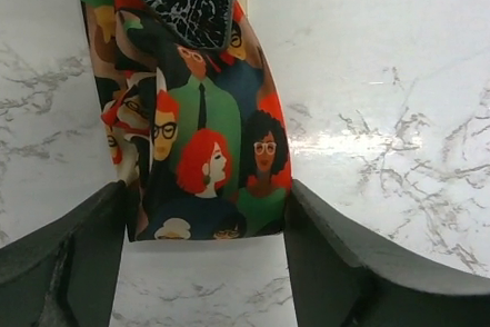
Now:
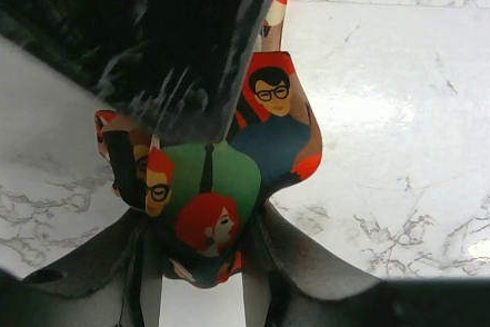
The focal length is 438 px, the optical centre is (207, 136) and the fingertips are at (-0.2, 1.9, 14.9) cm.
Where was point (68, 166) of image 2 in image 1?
[28, 59]
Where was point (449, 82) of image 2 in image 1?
out of view
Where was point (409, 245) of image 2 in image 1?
[404, 150]
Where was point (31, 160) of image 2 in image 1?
out of view
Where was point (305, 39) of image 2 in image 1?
out of view
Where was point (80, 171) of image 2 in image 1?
[41, 65]
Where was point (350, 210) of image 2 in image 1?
[334, 108]
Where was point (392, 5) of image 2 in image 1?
out of view
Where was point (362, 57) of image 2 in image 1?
out of view
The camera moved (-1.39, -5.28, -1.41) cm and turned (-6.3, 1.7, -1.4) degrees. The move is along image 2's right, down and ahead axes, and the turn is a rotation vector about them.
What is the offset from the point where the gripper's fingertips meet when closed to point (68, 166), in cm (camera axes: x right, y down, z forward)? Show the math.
In image 1: (28, 59)
Lens distortion: small
With the camera's turn undone = (28, 59) rotated by (6.3, -1.7, 1.4) degrees = (10, 2)
Shift in y = 2 - 166 = -164 px
Pixels from centre = 2 - 136 = -134 px
Depth = (focal length · move down - pixels from centre · move ahead) / shift = (438 · (-5.28) - (-134) · (-1.41)) / (-164) = (-2312.64 - 188.94) / (-164) = -2501.58 / (-164) = 15.3 cm
Right of the camera = (x - centre x) · depth / focal length = (68 - 207) · 15.3 / 438 = -4.9 cm
Down from the camera = (y - centre y) · depth / focal length = (166 - 136) · 15.3 / 438 = 1.0 cm
Offset = (right, down, depth) - fingertips = (-4.9, 1.0, 15.3) - (-0.2, 1.9, 14.9) = (-4.7, -0.9, 0.4) cm
Between the fingers? maybe
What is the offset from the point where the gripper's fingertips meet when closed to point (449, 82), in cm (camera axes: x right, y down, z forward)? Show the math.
In image 1: out of view, so can't triangulate
Estimated depth ≈ 14.8 cm
Right of the camera = (x - centre x) · depth / focal length = (449 - 207) · 14.8 / 438 = 8.2 cm
Down from the camera = (y - centre y) · depth / focal length = (82 - 136) · 14.8 / 438 = -1.8 cm
Offset = (right, down, depth) - fingertips = (8.2, -1.8, 14.8) - (-0.2, 1.9, 14.9) = (8.4, -3.7, -0.1) cm
Between the fingers? no
